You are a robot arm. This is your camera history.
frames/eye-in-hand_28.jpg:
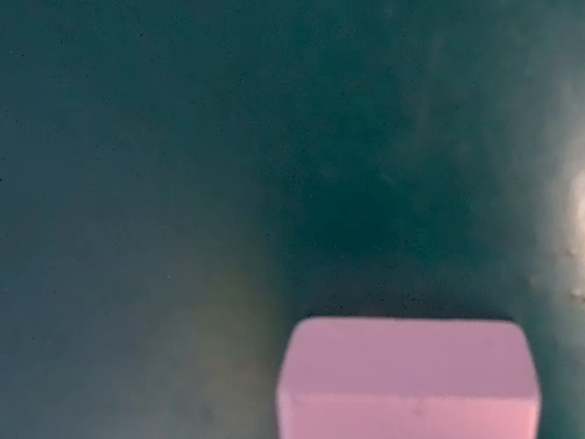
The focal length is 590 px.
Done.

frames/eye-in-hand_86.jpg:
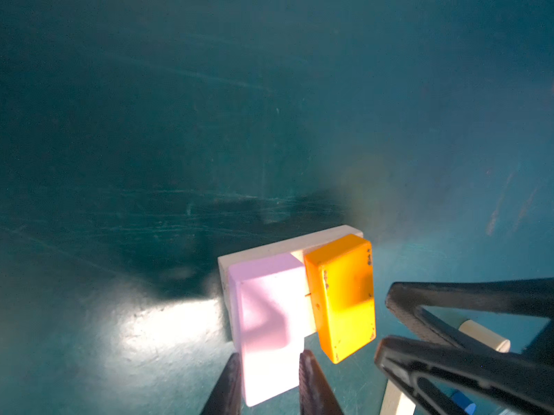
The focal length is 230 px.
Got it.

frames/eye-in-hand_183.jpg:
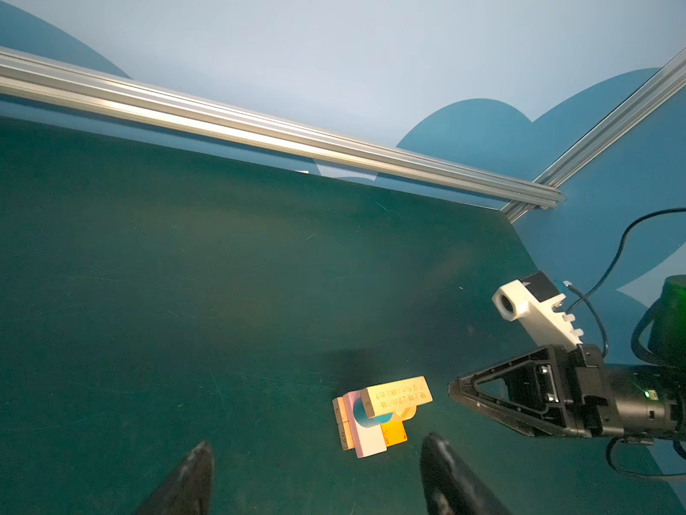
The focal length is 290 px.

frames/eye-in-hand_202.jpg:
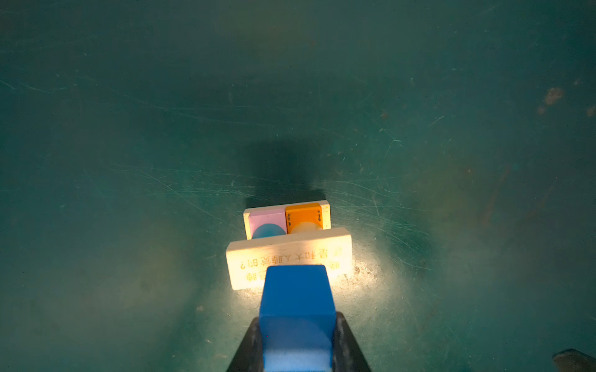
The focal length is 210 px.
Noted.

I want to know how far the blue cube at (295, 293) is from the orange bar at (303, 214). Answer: Around 8.5 cm.
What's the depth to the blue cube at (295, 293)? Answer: Around 9.1 cm.
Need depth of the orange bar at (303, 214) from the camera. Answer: Around 17.2 cm.
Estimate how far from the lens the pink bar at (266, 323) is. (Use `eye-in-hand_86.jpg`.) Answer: Around 9.5 cm.
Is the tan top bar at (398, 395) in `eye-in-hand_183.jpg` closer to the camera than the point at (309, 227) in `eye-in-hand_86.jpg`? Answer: No.
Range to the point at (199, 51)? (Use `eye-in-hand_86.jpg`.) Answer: Around 9.1 cm.
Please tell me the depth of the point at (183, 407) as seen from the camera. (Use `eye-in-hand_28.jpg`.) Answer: Around 9.1 cm.
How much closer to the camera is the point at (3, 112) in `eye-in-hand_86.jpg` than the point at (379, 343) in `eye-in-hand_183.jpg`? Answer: 32.1 cm.
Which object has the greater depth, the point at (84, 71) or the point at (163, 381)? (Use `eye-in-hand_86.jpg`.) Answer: The point at (163, 381).
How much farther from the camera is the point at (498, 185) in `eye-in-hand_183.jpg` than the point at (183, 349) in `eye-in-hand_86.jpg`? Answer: 51.8 cm.
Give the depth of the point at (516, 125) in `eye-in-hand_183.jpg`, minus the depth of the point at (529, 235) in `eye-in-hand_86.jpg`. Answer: 34.5 cm.
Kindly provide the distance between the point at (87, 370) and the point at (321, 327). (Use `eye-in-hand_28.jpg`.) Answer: Around 3.7 cm.
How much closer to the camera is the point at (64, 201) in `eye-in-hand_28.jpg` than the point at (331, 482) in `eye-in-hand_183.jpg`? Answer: 19.6 cm.
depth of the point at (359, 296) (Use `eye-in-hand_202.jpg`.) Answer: Around 22.5 cm.
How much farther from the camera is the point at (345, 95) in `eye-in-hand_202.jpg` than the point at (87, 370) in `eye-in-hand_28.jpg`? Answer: 8.6 cm.
